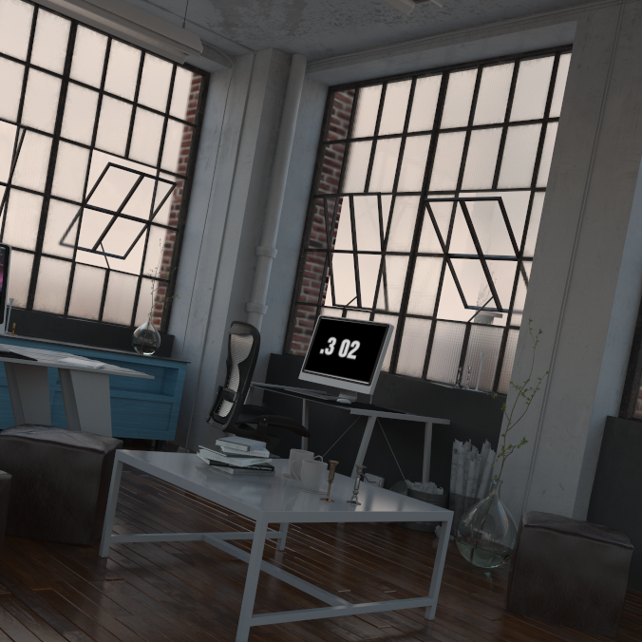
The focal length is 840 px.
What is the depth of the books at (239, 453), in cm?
344.4
